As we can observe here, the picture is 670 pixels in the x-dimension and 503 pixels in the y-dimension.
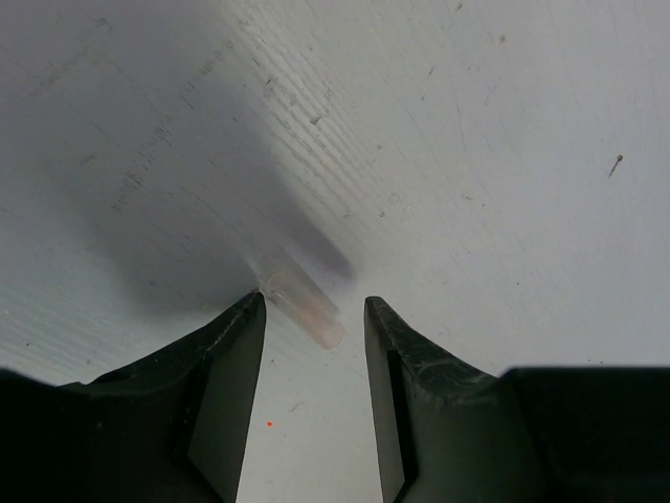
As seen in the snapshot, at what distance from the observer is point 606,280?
0.222 m

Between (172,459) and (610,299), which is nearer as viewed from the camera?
(172,459)

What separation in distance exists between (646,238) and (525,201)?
3.84 inches

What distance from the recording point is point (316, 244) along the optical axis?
0.482 ft

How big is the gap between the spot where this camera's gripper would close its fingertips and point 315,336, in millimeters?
26

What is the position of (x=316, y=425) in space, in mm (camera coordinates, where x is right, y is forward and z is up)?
(-5, 199, -83)

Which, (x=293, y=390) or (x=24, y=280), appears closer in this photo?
(x=24, y=280)

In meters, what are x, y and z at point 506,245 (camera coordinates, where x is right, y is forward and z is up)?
(0.079, 0.181, 0.004)

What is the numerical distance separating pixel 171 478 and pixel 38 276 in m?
0.081

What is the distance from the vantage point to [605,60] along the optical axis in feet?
0.490

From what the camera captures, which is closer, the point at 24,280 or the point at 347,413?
the point at 24,280

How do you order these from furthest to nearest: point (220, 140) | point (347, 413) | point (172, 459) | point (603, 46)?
point (347, 413) → point (603, 46) → point (220, 140) → point (172, 459)

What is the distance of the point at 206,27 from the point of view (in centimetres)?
10.3

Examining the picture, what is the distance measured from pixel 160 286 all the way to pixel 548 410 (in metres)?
0.125

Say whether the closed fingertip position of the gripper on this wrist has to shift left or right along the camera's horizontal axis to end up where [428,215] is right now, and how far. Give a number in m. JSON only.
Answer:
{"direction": "right", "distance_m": 0.044}

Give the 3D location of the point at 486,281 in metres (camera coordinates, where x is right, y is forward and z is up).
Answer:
(0.073, 0.188, -0.012)

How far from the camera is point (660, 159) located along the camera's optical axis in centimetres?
18.7

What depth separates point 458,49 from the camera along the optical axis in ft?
0.421

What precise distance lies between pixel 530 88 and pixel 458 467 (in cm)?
13.7

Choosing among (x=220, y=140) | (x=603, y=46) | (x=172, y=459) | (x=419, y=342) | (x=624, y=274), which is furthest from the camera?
(x=624, y=274)

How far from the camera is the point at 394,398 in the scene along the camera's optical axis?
84 millimetres

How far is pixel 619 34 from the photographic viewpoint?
0.478ft

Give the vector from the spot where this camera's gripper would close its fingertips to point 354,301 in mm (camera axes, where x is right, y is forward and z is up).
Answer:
(16, 17, -2)

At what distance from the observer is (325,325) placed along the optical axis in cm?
16.8

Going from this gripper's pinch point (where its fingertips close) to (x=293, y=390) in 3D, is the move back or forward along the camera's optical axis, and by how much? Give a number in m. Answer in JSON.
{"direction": "forward", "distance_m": 0.032}

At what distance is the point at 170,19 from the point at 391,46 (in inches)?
2.42

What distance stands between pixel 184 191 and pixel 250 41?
1.80 inches
